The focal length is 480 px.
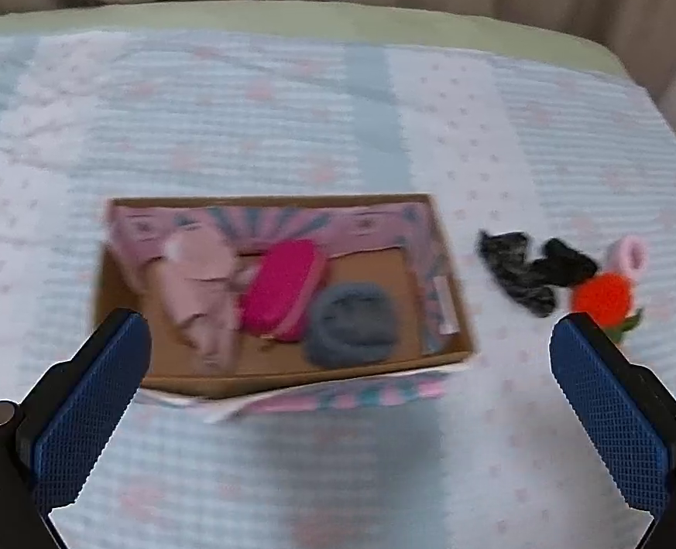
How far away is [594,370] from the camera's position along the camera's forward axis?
89 millimetres

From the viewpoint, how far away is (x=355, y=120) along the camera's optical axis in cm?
54.7

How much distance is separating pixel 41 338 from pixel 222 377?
0.641 ft

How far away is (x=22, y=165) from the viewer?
0.458 m

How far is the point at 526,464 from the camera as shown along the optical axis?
0.376 m

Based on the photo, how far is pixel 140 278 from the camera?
1.352 ft

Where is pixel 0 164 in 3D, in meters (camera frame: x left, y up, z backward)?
(0.402, 0.109, -0.455)

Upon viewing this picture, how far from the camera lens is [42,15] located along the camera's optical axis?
1.989 feet

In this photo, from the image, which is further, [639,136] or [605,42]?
[605,42]

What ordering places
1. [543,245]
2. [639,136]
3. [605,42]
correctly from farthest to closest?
[605,42], [639,136], [543,245]

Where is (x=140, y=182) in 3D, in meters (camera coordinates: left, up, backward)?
(0.210, 0.091, -0.470)

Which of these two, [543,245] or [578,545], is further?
[543,245]

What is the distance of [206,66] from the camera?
568 mm

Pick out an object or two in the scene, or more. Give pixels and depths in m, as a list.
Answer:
- shallow cardboard box [434, 238]: 0.421 m
- orange pom-pom toy [603, 294]: 0.435 m
- light blue quilt [274, 516]: 0.340 m
- pale pink cloth [201, 292]: 0.388 m
- magenta pouch [283, 288]: 0.410 m

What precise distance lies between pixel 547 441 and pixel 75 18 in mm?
855

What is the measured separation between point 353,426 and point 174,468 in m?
0.149

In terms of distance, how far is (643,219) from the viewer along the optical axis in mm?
524

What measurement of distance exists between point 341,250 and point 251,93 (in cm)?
24.2
